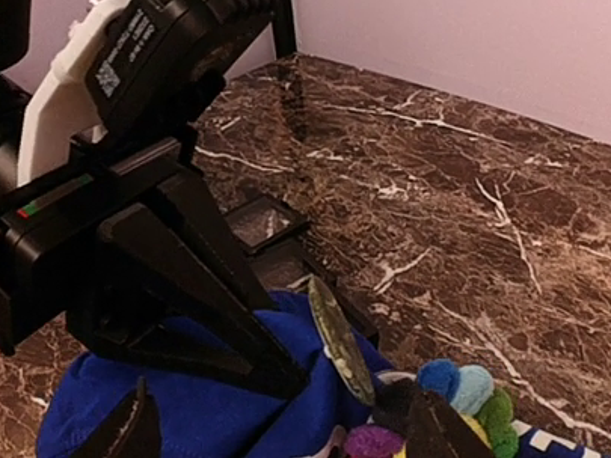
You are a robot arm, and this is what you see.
left-right and up-down from the gripper's centerline to the blue garment at (245, 451) (cm; positive means right and down): -1, 7
the blue garment at (245, 451) distance to camera (cm): 16
